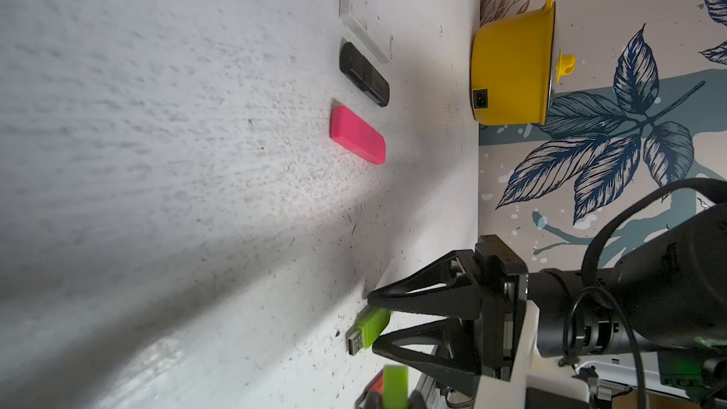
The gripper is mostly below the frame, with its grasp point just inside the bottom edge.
The pink drive — left of the gripper or not? -> yes
find the forward offset of the pink drive from the fingertips along the gripper's axis
Measure in mm. -> roughly 121 mm
Compute the up-down displacement of the pink drive from the gripper's pointing axis in the tool frame. Measure in mm. -> 61 mm up
